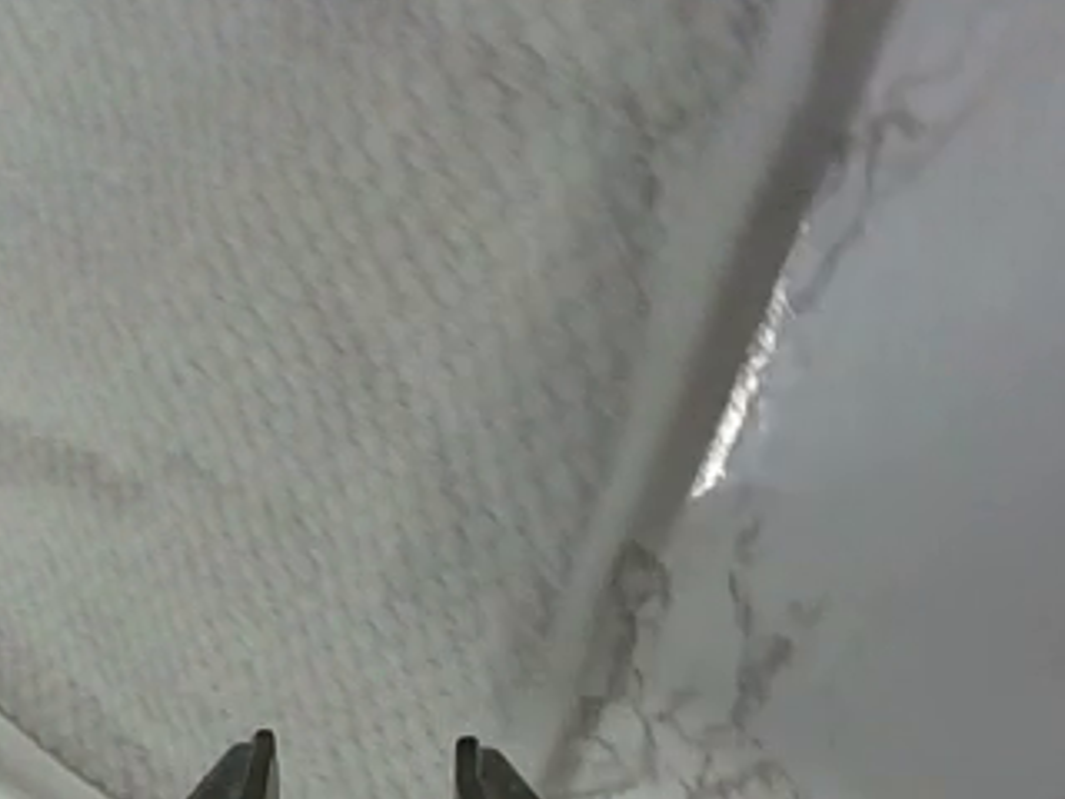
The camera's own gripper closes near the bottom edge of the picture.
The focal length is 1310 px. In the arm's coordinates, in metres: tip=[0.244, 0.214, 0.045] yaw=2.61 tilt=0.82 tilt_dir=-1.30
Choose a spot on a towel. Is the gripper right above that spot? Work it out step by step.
Towel: pixel (211, 221)
Going straight down, the gripper lands at: (518, 680)
Error right in the image ≈ -0.051 m
Error up in the image ≈ 0.057 m
Image right, in the arm's axes = (cos(yaw), sin(yaw)) = (cos(2.61), sin(2.61)) = (-0.862, 0.507)
Image up, in the arm's axes = (-sin(yaw), cos(yaw)) = (-0.507, -0.862)
Move = error right × image right + error up × image up = -0.051 × (-0.862, 0.507) + 0.057 × (-0.507, -0.862) = (0.015, -0.075) m
Target = tip + move = (0.244, 0.214) + (0.015, -0.075) = (0.259, 0.139) m
Distance to move = √(0.015² + (-0.075)²) = 0.076 m
Lined up (within 0.02 m)? 0.076 ≥ 0.02, so no
